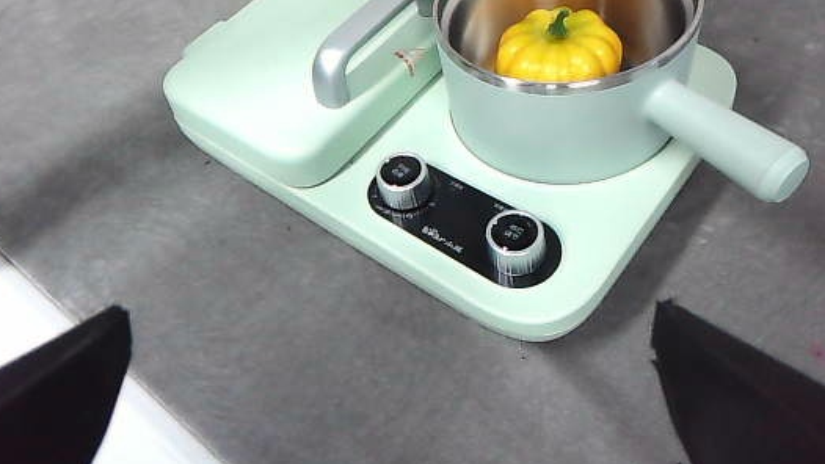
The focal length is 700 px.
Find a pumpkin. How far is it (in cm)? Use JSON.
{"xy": [559, 46], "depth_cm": 45.0}
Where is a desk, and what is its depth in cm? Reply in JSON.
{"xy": [112, 65], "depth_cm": 70.4}
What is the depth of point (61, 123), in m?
0.66
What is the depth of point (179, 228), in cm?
54.7
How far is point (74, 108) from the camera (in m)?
0.67
